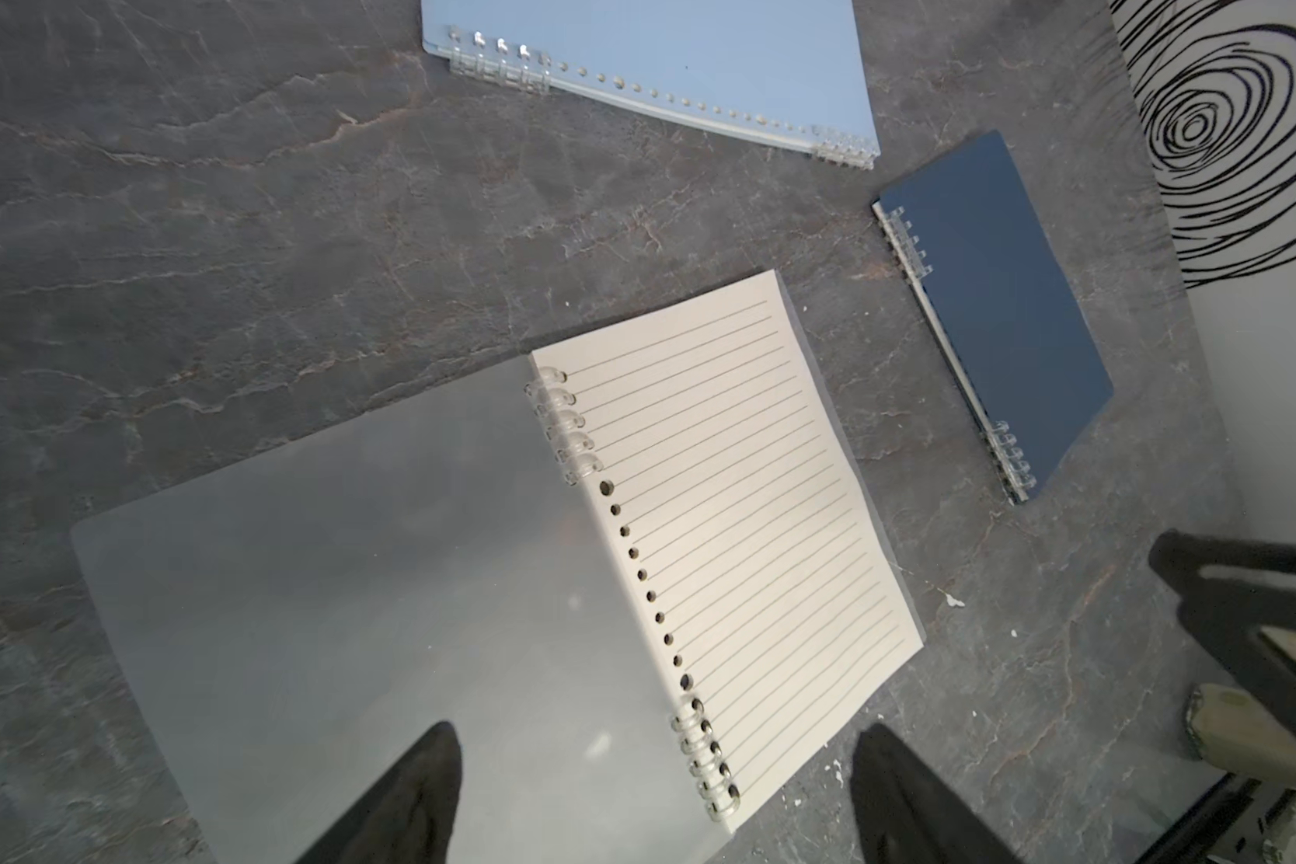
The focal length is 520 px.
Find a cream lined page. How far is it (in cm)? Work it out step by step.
Pixel: (767, 597)
Endpoints: (652, 312), (827, 741)
Span in pixels = sqrt((827 - 652)**2 + (741 - 312)**2) = 463 px
Actual span ~ 21.2 cm
Distance from the camera = focal length * actual span / span in pixels = 520 * 21.2 / 463 = 23.8 cm
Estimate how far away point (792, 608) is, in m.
0.26
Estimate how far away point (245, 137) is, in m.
0.19
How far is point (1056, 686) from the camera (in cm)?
33.3
